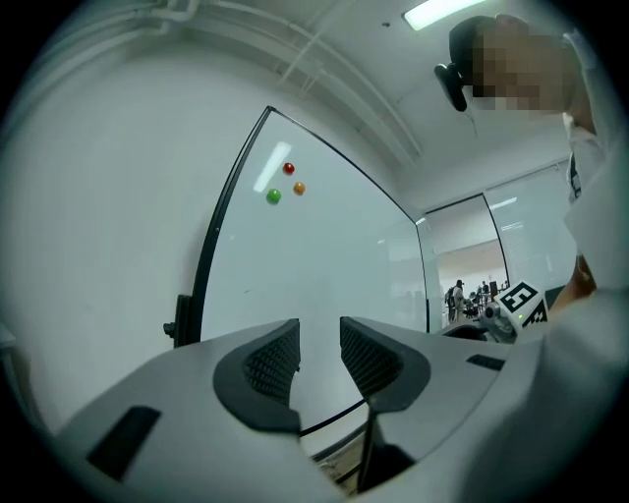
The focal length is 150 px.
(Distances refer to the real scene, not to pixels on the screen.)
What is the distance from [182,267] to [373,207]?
818mm

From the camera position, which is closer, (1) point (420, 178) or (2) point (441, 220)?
(1) point (420, 178)

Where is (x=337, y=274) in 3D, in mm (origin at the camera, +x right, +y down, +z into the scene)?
(52, 72, 386)

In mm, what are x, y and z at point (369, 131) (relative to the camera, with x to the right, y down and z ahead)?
(797, -1821, 1908)

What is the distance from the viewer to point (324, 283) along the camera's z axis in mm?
353

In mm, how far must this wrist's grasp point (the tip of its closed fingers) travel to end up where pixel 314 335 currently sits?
238

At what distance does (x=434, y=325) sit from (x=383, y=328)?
4.847 ft

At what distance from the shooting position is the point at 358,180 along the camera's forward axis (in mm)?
595

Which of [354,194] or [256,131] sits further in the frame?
[354,194]

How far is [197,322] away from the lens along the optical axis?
176 millimetres

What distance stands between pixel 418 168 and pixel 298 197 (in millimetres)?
2776

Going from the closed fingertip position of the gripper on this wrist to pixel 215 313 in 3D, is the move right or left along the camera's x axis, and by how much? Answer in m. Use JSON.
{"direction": "left", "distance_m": 0.172}

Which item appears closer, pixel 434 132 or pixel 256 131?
pixel 256 131

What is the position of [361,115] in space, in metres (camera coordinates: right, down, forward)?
(0.575, -1.762, 1.552)

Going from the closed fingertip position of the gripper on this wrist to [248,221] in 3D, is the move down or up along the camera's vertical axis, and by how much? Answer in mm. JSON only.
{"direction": "up", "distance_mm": 104}

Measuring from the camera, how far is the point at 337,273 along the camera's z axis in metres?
0.386

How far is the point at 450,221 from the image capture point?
253.9cm

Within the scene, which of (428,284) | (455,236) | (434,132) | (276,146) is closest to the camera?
(276,146)

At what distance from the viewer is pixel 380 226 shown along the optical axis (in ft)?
2.031

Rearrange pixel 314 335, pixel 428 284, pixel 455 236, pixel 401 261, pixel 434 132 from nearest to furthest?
pixel 314 335 < pixel 401 261 < pixel 428 284 < pixel 434 132 < pixel 455 236

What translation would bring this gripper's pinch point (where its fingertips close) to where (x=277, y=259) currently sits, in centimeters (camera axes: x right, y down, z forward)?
(-8.9, -2.8, 18.1)

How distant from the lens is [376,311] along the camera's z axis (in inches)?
18.21

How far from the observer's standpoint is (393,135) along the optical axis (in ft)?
5.747

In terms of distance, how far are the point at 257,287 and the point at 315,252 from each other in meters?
0.158

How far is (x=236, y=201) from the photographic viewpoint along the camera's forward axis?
0.262 meters

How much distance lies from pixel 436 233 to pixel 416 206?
1342 mm

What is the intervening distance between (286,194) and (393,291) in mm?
549
